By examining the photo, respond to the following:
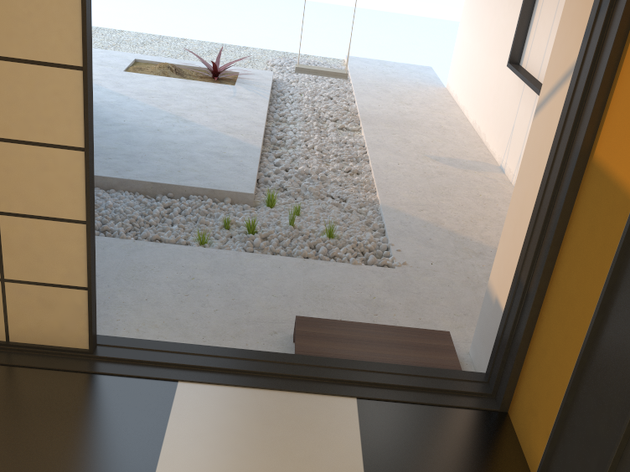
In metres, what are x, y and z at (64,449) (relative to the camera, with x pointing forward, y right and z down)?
(2.30, -0.79, 0.67)

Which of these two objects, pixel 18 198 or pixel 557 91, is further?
pixel 557 91

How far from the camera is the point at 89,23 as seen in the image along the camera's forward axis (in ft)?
7.49

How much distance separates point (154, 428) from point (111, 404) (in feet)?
0.63

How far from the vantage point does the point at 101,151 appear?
16.2 ft

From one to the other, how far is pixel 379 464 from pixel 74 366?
3.81 ft

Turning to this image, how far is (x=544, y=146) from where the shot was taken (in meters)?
2.76

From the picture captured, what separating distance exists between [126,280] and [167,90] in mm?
3296

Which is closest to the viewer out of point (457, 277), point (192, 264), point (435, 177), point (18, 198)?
point (18, 198)

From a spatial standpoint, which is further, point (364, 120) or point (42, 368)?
point (364, 120)

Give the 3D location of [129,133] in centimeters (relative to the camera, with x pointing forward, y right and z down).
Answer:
(536, -132, -73)

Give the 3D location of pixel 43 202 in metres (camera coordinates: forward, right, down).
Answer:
(2.51, -0.91, -0.11)

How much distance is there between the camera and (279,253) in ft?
13.5

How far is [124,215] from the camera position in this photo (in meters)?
4.21

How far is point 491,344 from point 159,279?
1.62 meters

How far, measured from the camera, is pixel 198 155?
5132 millimetres

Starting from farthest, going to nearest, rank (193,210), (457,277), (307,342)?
(193,210), (457,277), (307,342)

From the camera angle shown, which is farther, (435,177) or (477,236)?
(435,177)

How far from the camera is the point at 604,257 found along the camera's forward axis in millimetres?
2151

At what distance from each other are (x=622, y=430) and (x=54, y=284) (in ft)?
6.29

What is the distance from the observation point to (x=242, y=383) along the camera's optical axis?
8.91 ft

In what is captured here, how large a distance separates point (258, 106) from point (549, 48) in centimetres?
245

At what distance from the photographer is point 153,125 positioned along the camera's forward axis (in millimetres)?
5581
